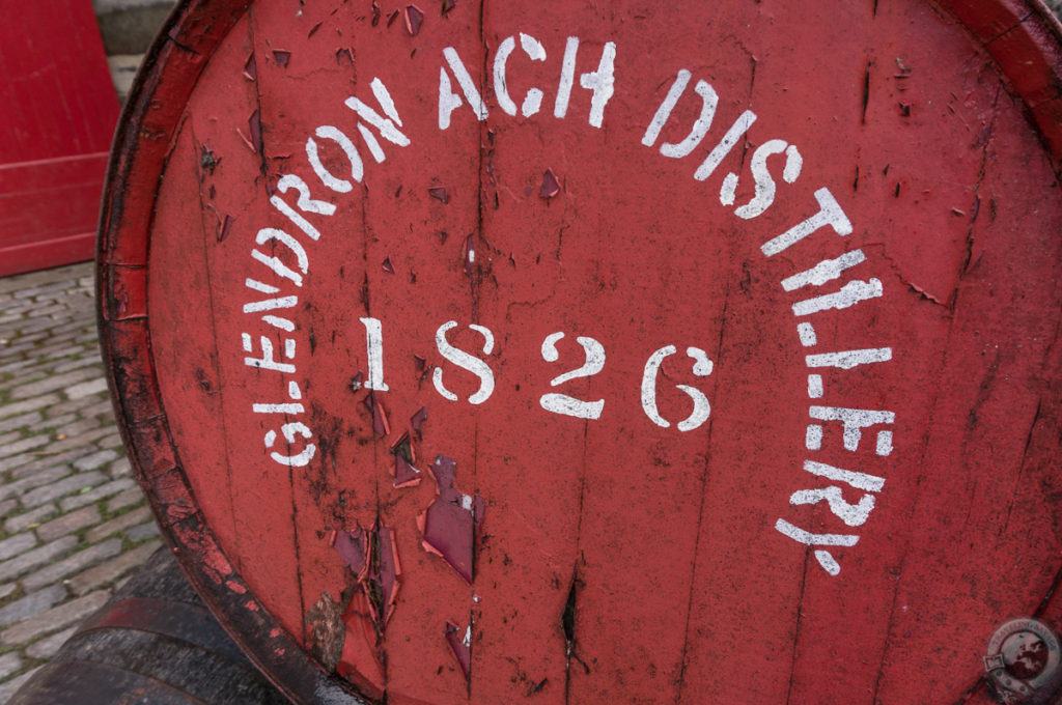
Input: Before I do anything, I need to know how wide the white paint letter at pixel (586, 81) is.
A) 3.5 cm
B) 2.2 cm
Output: A
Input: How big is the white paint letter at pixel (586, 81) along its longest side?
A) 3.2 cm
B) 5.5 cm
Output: B
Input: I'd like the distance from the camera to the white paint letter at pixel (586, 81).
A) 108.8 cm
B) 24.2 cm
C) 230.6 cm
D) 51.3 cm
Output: D
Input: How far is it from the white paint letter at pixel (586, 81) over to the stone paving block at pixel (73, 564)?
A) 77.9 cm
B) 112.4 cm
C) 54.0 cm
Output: B
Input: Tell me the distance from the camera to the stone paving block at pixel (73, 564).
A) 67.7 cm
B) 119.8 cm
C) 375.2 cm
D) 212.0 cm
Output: B
